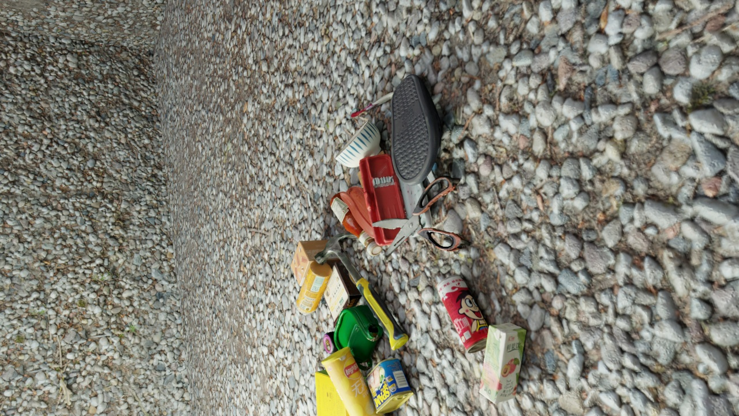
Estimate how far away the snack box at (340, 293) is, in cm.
132.3
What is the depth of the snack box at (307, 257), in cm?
139.9
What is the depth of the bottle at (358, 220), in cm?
124.4
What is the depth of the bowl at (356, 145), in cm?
119.8
